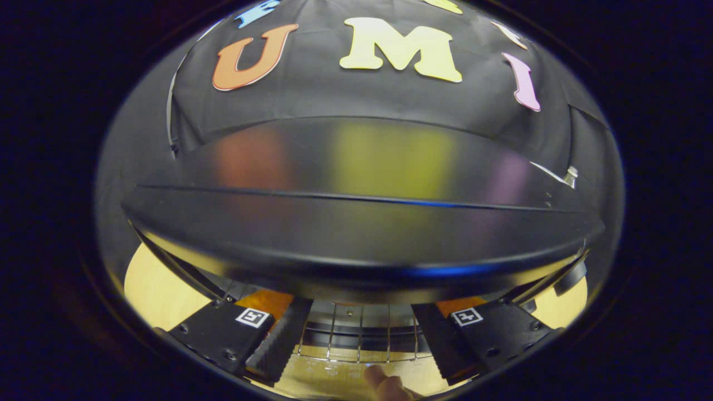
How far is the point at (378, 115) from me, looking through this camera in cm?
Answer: ~40.7 centimetres
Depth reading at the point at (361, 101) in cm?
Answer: ~38.8 centimetres
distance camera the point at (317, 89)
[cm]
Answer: ~36.7 centimetres
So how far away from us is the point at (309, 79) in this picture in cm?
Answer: ~35.0 centimetres
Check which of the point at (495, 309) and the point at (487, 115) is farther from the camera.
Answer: the point at (487, 115)
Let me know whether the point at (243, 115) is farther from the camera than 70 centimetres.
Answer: no
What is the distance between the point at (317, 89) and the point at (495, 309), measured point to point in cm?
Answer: ~54.6 centimetres
